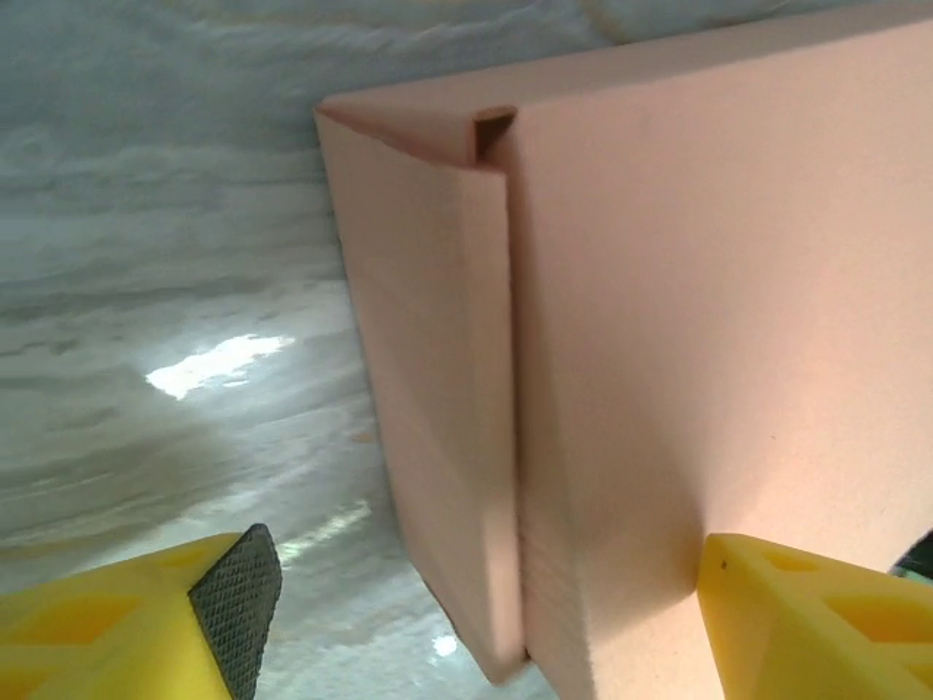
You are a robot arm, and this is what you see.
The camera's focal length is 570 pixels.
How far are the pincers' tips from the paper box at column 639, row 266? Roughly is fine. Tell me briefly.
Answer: Something like 5cm.
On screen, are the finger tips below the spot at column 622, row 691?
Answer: No.
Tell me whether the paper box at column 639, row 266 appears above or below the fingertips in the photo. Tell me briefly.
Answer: In the photo, the paper box at column 639, row 266 is above the fingertips.
